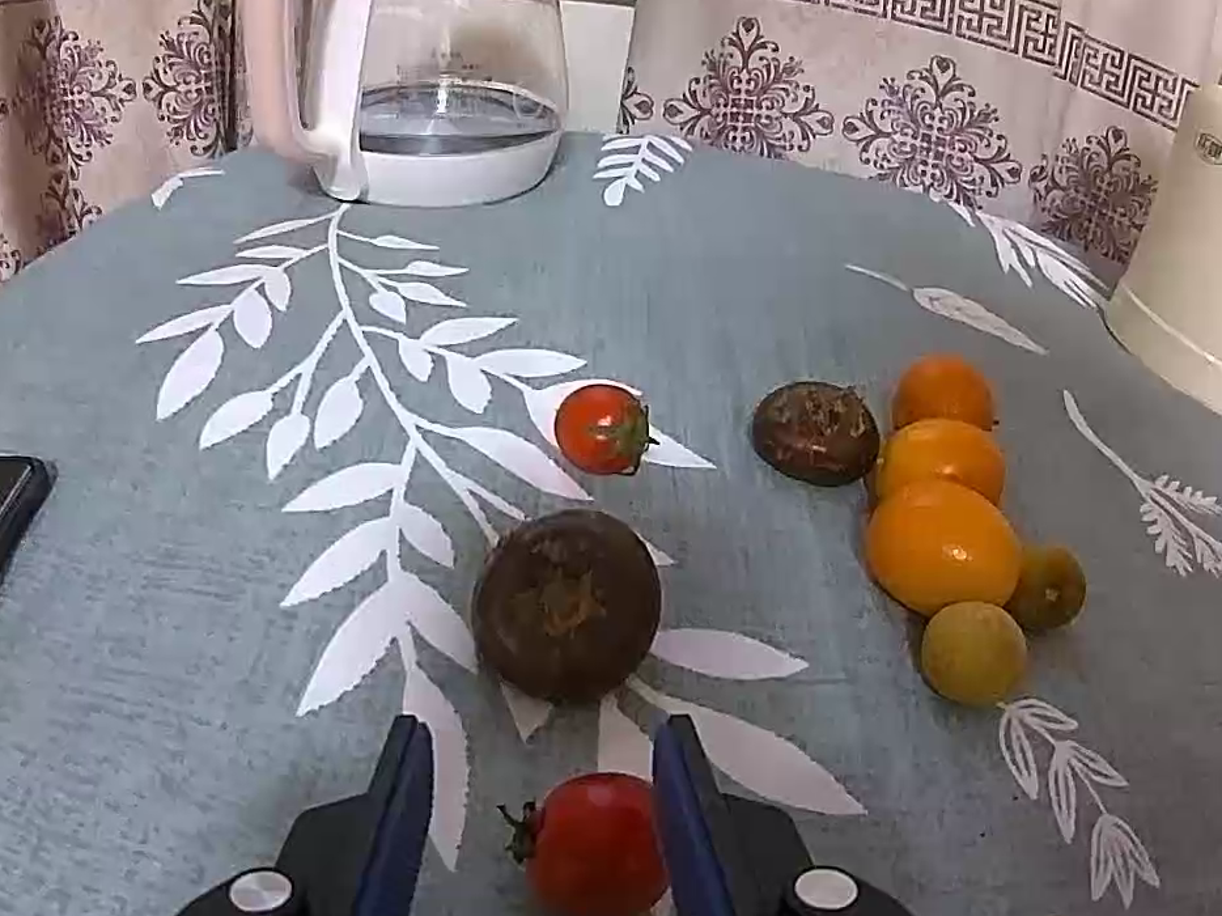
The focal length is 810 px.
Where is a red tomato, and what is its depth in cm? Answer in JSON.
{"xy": [592, 848], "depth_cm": 12.9}
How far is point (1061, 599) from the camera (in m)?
0.192
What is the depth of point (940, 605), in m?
0.192
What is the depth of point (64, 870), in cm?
12.8
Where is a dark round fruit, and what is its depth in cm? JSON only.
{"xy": [569, 594], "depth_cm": 17.2}
